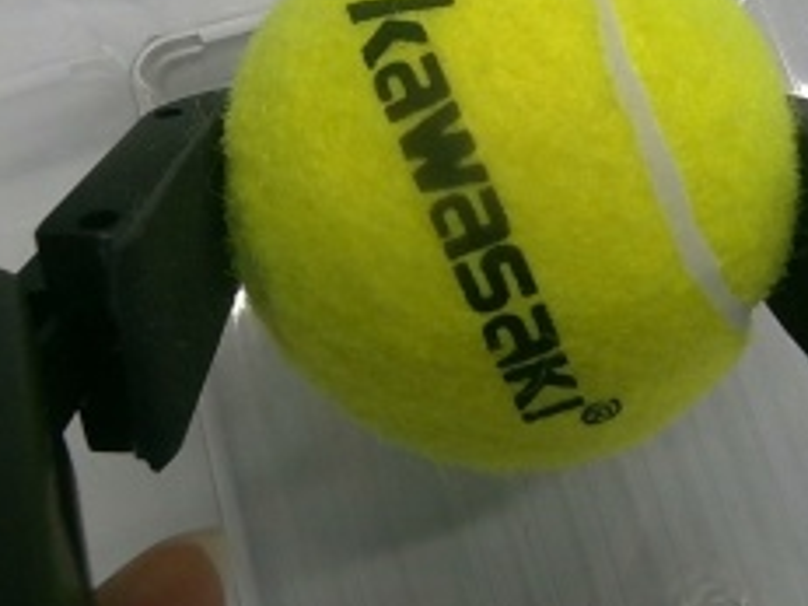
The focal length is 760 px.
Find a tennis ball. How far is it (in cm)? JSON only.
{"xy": [512, 159], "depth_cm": 7.5}
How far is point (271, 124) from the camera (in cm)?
8.5
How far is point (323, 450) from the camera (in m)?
0.13
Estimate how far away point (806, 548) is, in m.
0.13
